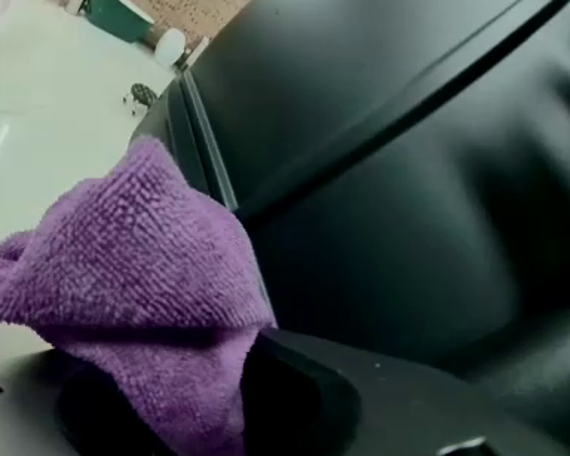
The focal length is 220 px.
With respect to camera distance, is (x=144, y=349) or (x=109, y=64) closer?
(x=144, y=349)

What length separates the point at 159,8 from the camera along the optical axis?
7.189ft

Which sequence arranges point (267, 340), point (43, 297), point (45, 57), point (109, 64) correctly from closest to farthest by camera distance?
point (43, 297), point (267, 340), point (45, 57), point (109, 64)

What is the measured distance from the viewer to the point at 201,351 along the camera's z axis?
68 mm

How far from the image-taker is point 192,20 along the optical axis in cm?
264.4

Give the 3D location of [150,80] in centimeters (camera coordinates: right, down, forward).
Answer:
(-163.5, -195.1, 220.9)

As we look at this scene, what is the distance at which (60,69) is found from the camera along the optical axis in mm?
1023

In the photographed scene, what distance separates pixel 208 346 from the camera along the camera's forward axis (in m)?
0.070

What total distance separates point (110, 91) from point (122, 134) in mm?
616

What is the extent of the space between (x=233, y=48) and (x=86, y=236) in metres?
0.273

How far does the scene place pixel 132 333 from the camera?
0.057 metres

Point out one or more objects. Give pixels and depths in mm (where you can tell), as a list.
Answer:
- dark casing (413, 88)
- cloth (138, 281): 55 mm

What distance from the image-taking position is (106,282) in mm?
50

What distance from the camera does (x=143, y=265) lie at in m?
0.056

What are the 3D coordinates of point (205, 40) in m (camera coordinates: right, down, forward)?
(-1.164, -3.276, 3.003)

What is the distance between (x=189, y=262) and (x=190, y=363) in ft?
0.116

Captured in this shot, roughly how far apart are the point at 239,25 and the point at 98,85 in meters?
2.276

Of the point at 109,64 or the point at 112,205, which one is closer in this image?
the point at 112,205
